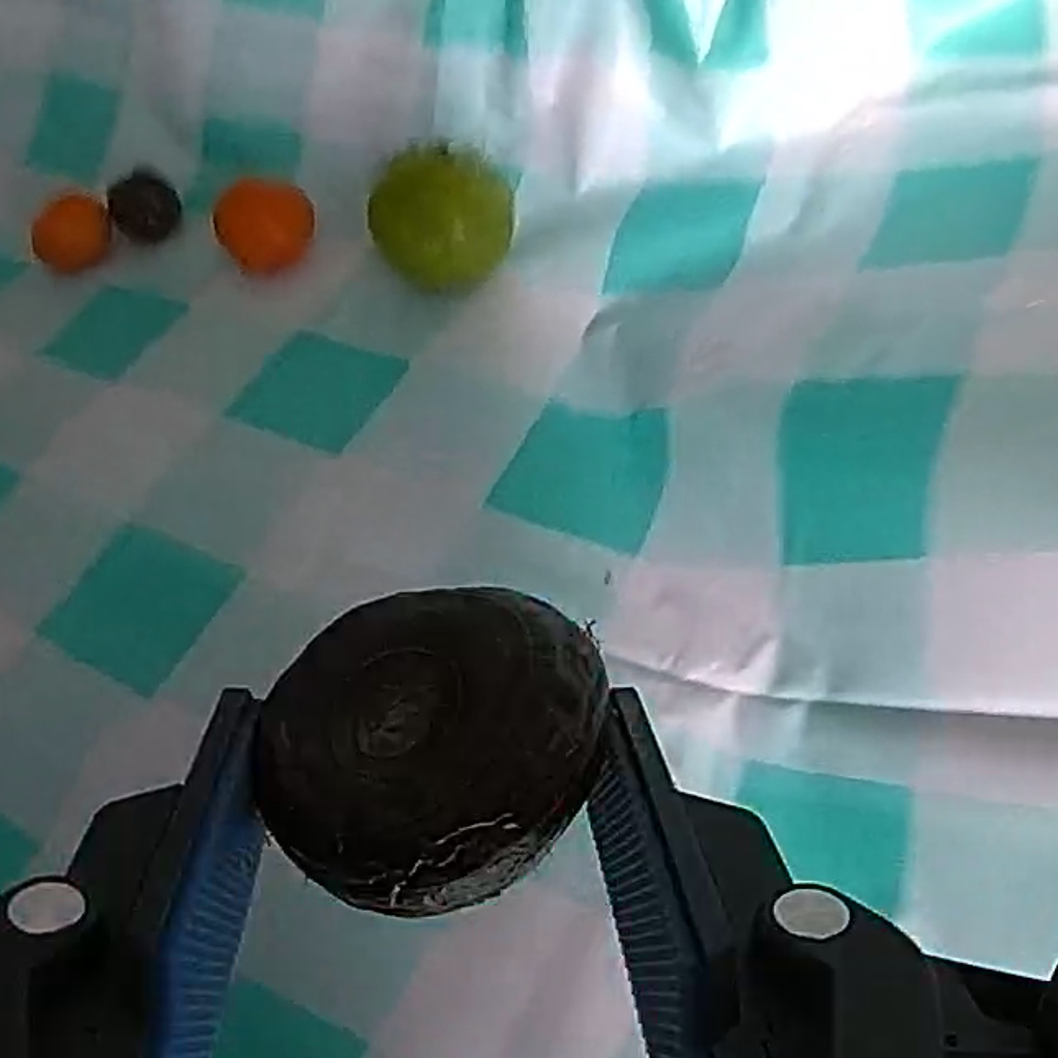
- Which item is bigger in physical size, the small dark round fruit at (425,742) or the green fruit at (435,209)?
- the green fruit
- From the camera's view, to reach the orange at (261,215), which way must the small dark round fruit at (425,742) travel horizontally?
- left
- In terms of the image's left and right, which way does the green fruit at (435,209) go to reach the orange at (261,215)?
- left
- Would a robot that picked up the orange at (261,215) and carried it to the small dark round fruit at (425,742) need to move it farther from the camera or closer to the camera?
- closer
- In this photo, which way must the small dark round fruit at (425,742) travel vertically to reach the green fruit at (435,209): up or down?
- up
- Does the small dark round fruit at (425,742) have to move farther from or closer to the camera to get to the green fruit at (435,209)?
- farther
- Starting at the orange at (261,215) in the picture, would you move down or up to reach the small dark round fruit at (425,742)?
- down
